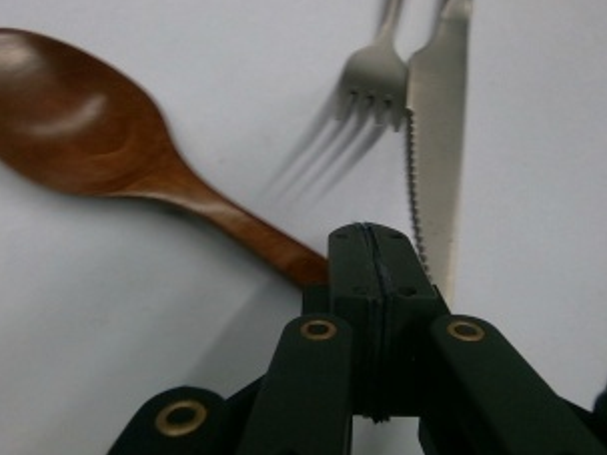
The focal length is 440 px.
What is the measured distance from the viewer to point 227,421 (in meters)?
0.057

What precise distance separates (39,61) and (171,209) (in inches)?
1.91

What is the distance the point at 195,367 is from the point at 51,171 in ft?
0.229

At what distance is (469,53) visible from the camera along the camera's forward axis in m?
0.163

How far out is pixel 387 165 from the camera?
0.139 metres

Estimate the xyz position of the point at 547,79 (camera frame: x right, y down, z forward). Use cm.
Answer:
(9.3, -5.6, 16.0)

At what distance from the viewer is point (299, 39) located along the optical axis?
0.161m

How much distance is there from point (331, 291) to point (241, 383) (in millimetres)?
43

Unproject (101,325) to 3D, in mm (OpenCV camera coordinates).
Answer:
(-51, 25, 113)

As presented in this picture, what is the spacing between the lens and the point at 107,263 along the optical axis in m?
0.120

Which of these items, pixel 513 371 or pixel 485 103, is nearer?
pixel 513 371

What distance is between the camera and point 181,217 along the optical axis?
12.7 centimetres

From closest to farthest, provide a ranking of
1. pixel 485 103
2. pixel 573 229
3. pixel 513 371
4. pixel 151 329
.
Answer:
pixel 513 371 < pixel 151 329 < pixel 573 229 < pixel 485 103

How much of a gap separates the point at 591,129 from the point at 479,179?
0.052 meters

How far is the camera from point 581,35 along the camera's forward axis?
0.563 ft

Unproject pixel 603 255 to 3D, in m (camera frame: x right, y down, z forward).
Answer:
(0.094, 0.009, 0.130)

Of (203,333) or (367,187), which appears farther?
(367,187)

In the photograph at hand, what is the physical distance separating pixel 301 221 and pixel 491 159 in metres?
0.068

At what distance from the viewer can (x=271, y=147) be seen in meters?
0.140

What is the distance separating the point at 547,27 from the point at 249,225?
0.488 feet

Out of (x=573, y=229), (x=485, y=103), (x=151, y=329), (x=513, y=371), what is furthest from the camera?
(x=485, y=103)

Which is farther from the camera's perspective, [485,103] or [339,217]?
[485,103]

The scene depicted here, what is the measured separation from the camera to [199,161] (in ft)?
0.445
